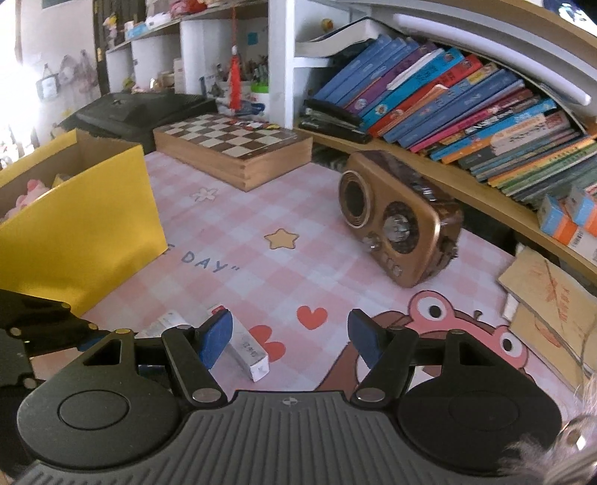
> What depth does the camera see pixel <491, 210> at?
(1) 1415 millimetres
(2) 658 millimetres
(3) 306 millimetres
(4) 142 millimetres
3
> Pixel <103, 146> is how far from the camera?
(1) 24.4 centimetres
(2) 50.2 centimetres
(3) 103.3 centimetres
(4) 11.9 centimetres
1
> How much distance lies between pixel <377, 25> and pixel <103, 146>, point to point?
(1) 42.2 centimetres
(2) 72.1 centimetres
1
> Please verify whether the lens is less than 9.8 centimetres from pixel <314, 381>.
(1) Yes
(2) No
2
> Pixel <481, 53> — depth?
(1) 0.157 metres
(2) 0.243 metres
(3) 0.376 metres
2
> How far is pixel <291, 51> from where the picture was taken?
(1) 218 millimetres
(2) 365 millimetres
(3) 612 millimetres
2
